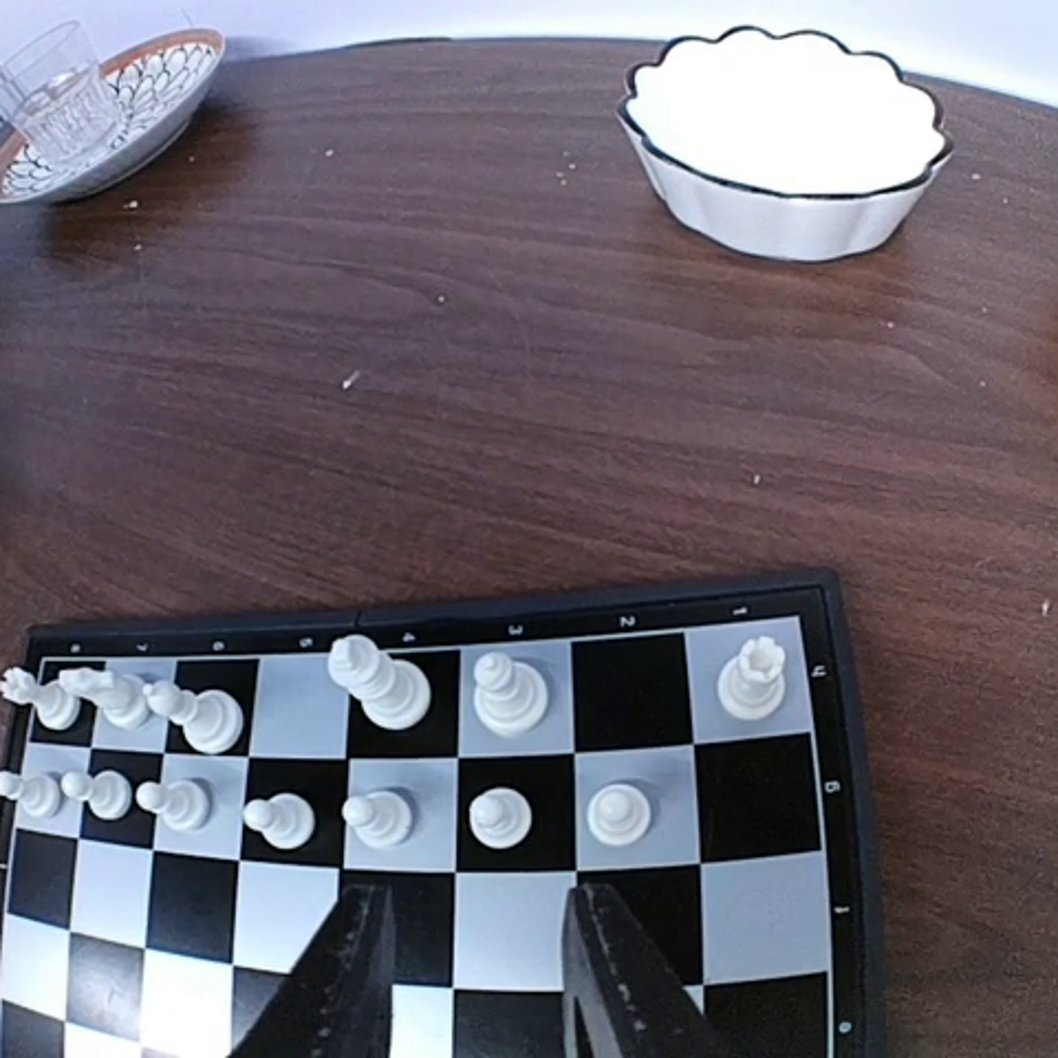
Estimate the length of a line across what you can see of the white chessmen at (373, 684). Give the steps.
Real size ≈ 1.5 cm
Edges: (358, 700), (399, 659)
Size in pixels = √((399 - 358)² + (700 - 659)²) = 58 px
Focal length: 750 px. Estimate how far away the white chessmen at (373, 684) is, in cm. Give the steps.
Distance = focal length × real size / size in pixels = 750 × 1.5 / 58 = 19.4 cm
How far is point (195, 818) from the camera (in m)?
0.200
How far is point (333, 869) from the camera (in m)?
0.188
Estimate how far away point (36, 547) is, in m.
0.294
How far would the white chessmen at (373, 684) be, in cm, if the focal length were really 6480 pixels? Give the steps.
Distance = focal length × real size / size in pixels = 6480 × 1.5 / 58 = 167.6 cm
